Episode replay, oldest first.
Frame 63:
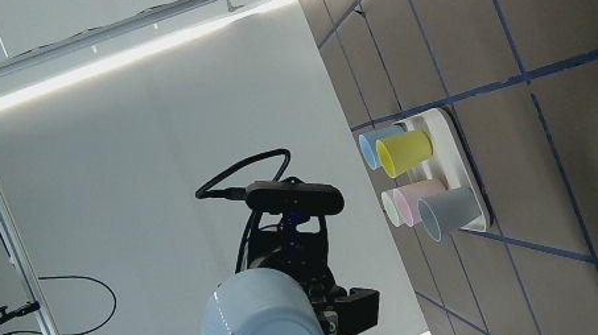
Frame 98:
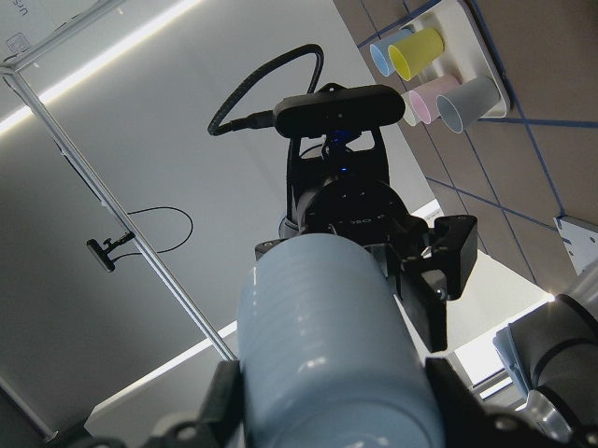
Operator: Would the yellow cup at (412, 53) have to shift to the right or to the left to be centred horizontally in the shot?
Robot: left
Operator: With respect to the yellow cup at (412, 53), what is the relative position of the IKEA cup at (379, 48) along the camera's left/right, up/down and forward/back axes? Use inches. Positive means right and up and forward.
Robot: [-1.9, 1.7, 3.5]
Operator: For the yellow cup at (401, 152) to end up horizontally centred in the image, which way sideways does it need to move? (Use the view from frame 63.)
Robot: left
